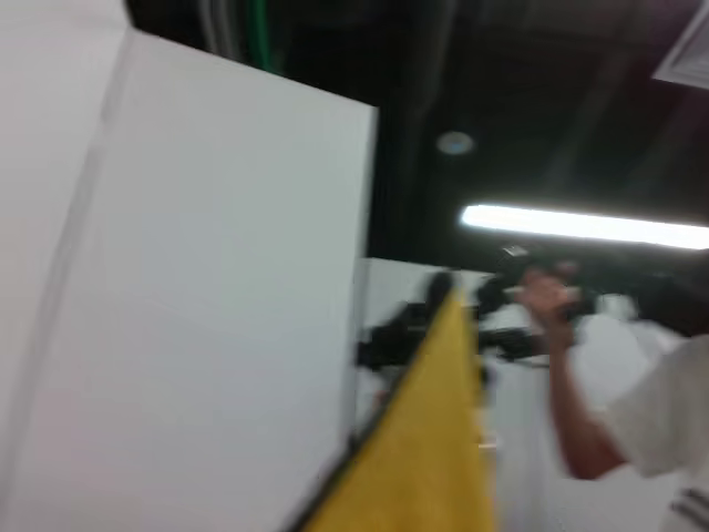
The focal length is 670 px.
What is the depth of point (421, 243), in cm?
350.6
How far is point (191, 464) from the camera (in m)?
0.808
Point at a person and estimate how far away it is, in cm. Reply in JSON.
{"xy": [643, 411], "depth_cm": 100.0}
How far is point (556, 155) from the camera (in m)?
3.274
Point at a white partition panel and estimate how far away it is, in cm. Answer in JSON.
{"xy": [212, 311], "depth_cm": 87.6}
